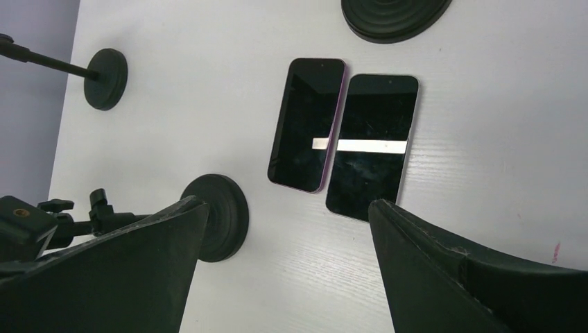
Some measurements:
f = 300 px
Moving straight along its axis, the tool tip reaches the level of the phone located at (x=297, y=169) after 12.8 centimeters.
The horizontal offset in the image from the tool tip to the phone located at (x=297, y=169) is 0.8 centimeters to the right.
